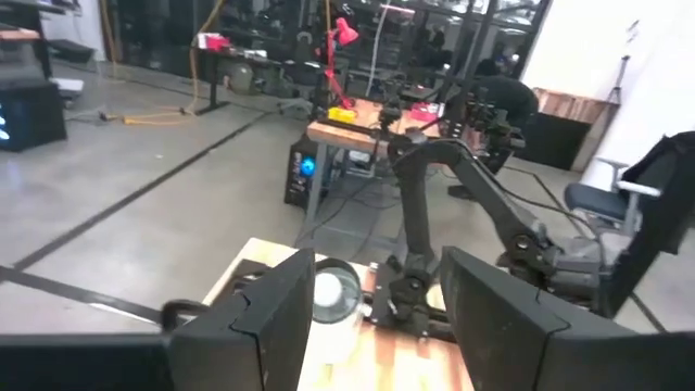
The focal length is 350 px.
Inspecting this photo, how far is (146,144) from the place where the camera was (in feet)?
10.958

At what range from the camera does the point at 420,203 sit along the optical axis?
669 millimetres

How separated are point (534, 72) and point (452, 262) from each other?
5.369 metres

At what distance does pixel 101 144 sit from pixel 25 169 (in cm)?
65.8

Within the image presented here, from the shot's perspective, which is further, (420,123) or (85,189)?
(85,189)

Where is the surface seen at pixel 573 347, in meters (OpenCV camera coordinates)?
(0.034, 0.022, 0.053)

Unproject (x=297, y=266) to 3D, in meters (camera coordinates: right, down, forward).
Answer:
(-0.013, 0.017, 0.089)

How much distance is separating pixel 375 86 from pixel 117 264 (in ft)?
7.652

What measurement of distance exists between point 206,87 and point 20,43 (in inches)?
89.57

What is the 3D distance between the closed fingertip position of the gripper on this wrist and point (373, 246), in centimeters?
236.2

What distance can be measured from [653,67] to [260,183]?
13.844ft

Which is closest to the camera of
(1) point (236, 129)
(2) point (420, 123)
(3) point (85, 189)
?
(2) point (420, 123)

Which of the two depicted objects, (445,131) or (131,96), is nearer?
(445,131)

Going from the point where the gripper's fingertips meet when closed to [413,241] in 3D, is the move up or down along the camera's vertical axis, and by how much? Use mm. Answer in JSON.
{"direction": "down", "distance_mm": 66}

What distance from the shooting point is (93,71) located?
4931 millimetres

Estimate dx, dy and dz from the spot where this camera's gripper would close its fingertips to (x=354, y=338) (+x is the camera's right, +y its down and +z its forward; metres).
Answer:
(0.000, 0.258, 0.587)

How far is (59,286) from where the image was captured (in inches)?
67.85

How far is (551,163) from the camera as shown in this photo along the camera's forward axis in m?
5.036

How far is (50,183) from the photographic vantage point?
8.222 ft

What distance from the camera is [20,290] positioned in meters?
1.659

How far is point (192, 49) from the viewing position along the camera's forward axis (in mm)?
4452

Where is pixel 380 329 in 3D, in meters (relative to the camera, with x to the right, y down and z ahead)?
(0.066, 0.279, 0.747)

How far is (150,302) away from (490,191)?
5.843ft

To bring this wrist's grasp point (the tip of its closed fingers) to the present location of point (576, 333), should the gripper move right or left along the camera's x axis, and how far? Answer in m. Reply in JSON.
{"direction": "right", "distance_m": 0.027}

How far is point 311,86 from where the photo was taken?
4.909 metres

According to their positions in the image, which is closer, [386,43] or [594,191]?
[594,191]

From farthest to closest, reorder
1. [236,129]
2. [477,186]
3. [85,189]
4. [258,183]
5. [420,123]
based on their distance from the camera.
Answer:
1. [236,129]
2. [258,183]
3. [85,189]
4. [420,123]
5. [477,186]
